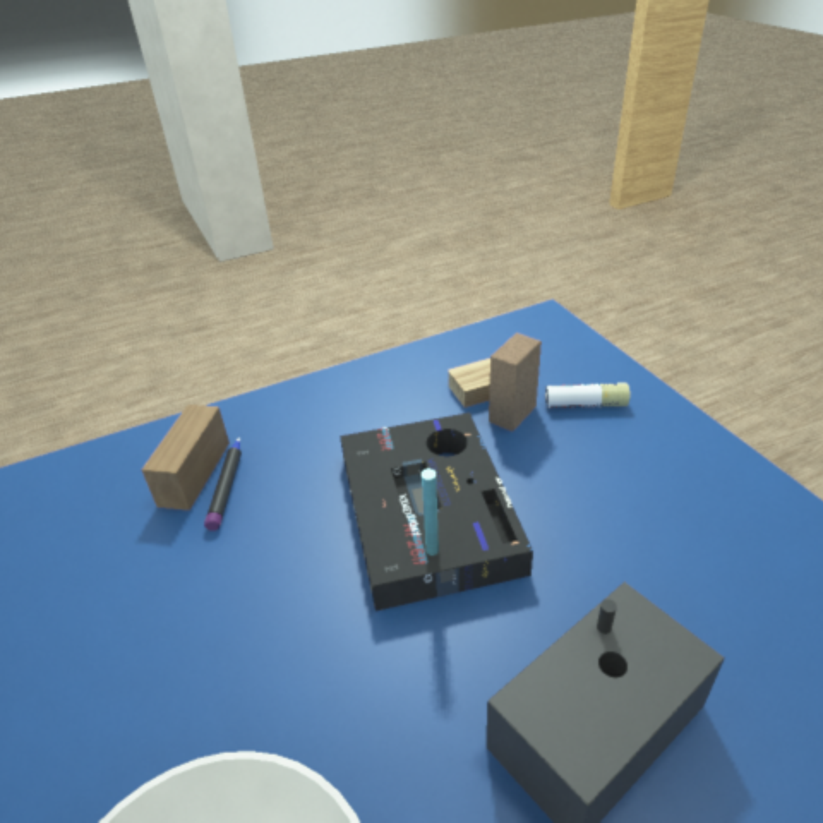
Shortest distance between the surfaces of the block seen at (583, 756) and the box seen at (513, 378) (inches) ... 7.2 inches
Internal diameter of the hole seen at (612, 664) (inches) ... 0.5 inches
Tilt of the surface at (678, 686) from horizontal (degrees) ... 0°
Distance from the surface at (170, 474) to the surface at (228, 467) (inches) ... 1.9 inches
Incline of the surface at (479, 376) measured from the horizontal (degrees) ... 1°
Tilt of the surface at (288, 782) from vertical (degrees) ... 26°
